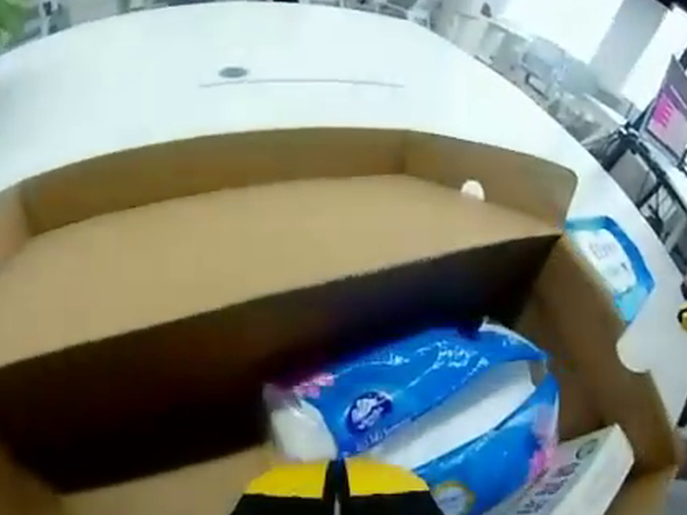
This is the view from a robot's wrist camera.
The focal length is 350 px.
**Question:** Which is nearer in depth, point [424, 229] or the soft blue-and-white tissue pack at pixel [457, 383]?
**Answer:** It looks like the soft blue-and-white tissue pack at pixel [457, 383] is nearer.

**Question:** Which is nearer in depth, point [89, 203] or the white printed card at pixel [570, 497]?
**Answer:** It looks like the white printed card at pixel [570, 497] is nearer.

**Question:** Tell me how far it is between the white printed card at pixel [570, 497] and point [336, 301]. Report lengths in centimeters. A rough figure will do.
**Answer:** Looks like 13 cm.

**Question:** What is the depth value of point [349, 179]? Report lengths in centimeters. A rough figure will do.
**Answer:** Point [349, 179] sits about 26 cm away.

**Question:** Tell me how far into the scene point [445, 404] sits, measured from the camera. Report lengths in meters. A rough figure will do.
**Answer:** Point [445, 404] sits about 0.13 m away.

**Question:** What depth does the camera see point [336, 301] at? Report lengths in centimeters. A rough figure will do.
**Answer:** 12 cm from the camera.

